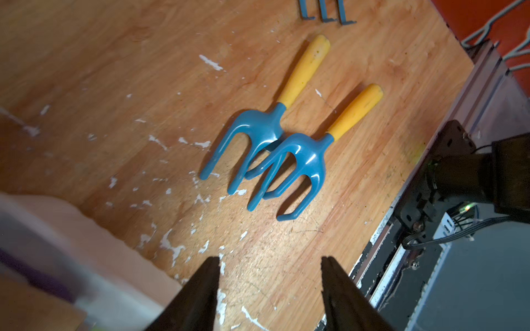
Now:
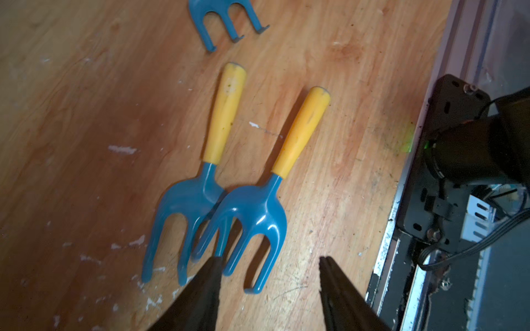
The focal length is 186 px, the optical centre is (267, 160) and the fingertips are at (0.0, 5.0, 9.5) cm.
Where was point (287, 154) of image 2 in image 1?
[343, 123]
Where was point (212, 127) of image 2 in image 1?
[293, 78]
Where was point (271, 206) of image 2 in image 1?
[320, 158]
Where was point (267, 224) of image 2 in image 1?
[314, 170]
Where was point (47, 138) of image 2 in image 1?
[148, 22]
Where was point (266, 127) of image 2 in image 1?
[326, 99]
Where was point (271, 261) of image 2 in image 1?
[307, 201]
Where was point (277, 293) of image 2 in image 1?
[300, 229]
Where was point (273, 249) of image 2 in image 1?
[313, 191]
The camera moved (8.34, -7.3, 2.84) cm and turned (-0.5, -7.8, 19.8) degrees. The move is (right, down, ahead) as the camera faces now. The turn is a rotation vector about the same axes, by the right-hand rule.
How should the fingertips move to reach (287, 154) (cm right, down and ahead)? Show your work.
In image 1: (343, 123)
Lens distortion: small
Without the rotation = (343, 123) rotated by (0.5, 7.8, -19.8) degrees = (355, 89)
Shift in x = 355 - 287 = 68 px
Pixels from centre = 355 - 267 = 88 px
Depth = (focal length * move right - pixels from centre * move ahead) / shift = (186 * 8.34 - 88 * 2.84) / 68 = (1551.24 - 249.92) / 68 = 1301.32 / 68 = 19.1 cm
Right of the camera = (x - centre x) * depth / focal length = (287 - 267) * 19.1 / 186 = 2.1 cm
Down from the camera = (y - centre y) * depth / focal length = (154 - 160) * 19.1 / 186 = -0.6 cm
From the fingertips = (right, down, depth) - fingertips = (2.1, -0.6, 19.1) - (0.0, 5.0, 9.5) = (2.1, -5.6, 9.6) cm
Between the fingers? no
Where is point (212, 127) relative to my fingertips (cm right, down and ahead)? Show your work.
In image 1: (293, 78)
Lens distortion: small
Without the rotation = (293, 78) rotated by (0.5, 7.8, -19.8) degrees = (288, 66)
Shift in x = 288 - 212 = 76 px
Pixels from centre = 288 - 267 = 21 px
Depth = (focal length * move right - pixels from centre * move ahead) / shift = (186 * 8.34 - 21 * 2.84) / 76 = (1551.24 - 59.64) / 76 = 1491.6 / 76 = 19.6 cm
Right of the camera ~ -5.8 cm
Down from the camera ~ -3.3 cm
From the fingertips = (right, down, depth) - fingertips = (-5.8, -3.3, 19.6) - (0.0, 5.0, 9.5) = (-5.8, -8.3, 10.1) cm
Between the fingers? no
